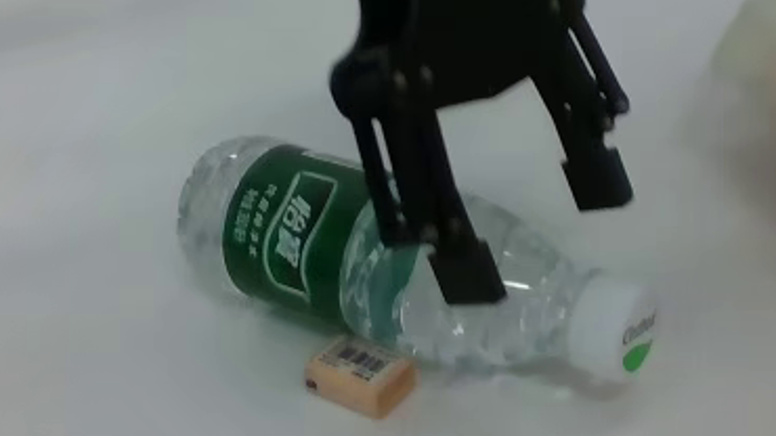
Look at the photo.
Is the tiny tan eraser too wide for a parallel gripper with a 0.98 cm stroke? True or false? True.
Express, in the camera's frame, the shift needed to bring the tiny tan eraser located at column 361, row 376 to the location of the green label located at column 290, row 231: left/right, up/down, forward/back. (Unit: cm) left by 2.5, up by 4.7 and forward by 1.7
